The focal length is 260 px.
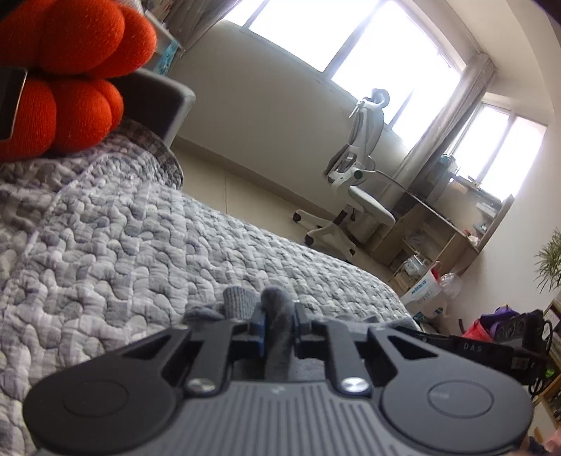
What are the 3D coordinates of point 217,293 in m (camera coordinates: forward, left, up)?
(0.226, 0.053, -0.041)

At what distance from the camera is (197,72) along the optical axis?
1.55 m

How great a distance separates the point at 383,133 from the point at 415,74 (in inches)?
29.39

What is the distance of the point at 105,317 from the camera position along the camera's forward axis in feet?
0.45

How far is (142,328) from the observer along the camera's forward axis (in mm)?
148

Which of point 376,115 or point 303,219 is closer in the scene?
point 376,115

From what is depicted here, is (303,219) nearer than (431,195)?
Yes

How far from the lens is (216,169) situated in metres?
1.93

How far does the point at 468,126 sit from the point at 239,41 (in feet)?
7.84

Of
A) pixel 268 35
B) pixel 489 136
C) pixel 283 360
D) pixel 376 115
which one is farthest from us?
pixel 489 136

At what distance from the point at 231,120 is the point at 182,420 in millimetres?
2077

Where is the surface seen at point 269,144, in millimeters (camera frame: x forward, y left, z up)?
(1998, 66, 825)

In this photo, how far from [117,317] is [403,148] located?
2.62 m

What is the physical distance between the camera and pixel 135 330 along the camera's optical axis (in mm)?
143

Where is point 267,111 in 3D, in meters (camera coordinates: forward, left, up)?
(1.844, 0.083, 1.053)

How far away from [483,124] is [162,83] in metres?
3.02

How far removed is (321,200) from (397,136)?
3.199ft

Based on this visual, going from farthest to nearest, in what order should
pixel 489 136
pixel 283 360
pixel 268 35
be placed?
1. pixel 489 136
2. pixel 268 35
3. pixel 283 360

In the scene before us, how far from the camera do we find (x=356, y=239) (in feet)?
7.96

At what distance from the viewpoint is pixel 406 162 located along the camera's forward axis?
6.890ft

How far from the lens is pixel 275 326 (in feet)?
0.38

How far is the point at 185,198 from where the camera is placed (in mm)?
332

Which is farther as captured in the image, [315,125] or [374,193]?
[374,193]
